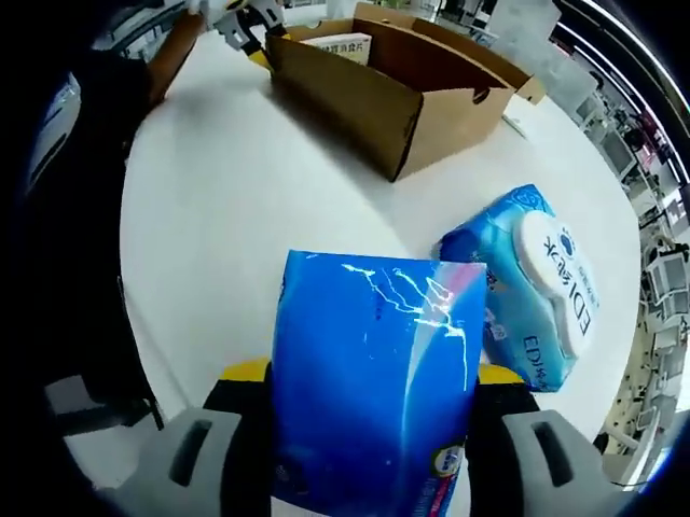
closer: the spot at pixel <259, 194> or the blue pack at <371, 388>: the blue pack at <371, 388>
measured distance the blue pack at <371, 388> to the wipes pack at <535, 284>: 108 mm
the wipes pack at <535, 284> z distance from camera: 104 mm
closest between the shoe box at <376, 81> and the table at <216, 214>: the shoe box
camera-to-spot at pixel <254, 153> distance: 189 mm
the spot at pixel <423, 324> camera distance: 78 mm
